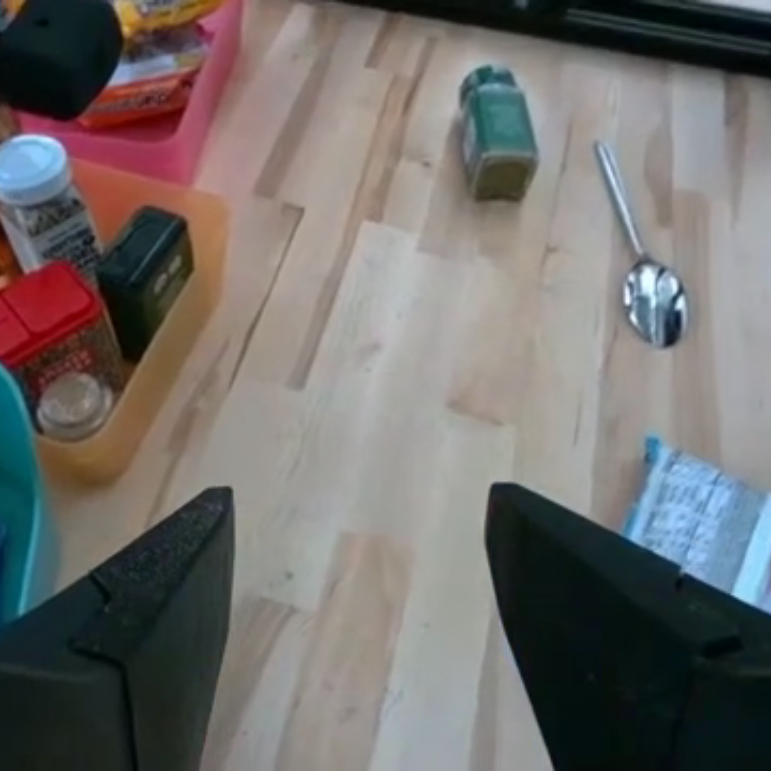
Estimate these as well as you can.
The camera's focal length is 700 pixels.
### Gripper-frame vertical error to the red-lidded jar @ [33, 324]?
33 mm down

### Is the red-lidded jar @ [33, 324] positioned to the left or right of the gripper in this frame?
left

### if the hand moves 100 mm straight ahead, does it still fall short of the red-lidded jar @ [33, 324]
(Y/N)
Y

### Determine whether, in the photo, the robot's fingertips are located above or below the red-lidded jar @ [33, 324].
below

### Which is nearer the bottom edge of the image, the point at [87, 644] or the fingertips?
the point at [87, 644]

